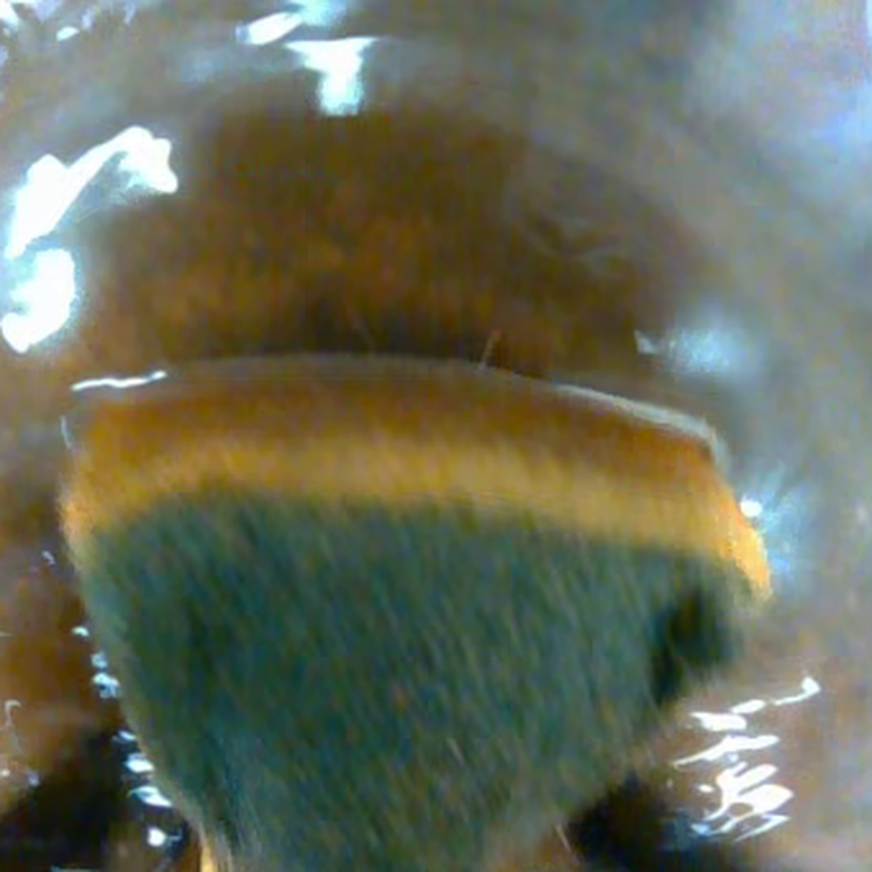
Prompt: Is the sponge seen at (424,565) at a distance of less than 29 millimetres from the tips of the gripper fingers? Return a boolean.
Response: False

